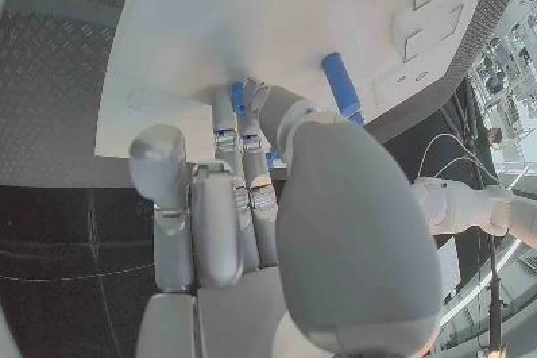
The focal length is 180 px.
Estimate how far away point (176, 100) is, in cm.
11.8
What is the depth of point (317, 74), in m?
0.160
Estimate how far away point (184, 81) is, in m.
0.107
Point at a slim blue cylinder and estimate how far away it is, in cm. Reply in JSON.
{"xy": [346, 97], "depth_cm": 12.0}
